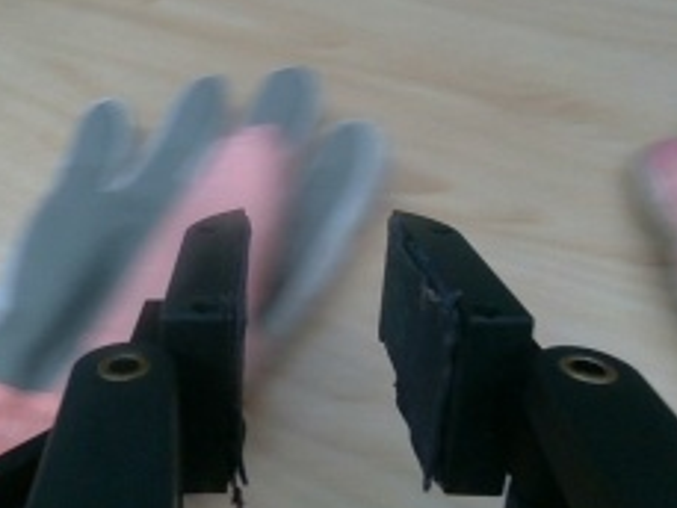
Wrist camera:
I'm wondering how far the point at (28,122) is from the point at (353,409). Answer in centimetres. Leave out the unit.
18.4

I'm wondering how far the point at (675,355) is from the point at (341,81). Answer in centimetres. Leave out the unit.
16.5

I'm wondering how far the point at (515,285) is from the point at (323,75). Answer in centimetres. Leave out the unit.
12.5

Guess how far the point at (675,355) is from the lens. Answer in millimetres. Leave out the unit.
224

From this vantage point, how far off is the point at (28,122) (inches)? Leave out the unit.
10.3

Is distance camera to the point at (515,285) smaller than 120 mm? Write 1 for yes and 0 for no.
0

